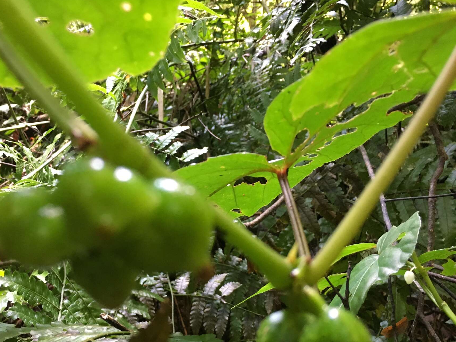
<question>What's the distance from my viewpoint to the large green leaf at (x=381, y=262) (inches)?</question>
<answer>8.1 in</answer>
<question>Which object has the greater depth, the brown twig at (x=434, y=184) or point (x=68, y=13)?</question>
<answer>The brown twig at (x=434, y=184)</answer>
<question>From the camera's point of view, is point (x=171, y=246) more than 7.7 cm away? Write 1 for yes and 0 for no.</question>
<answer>1</answer>
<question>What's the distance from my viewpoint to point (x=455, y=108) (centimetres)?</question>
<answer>35.8 cm</answer>
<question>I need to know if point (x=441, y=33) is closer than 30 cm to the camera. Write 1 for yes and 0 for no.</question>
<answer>1</answer>
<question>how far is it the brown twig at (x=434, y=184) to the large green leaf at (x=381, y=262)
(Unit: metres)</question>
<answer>0.125 m</answer>
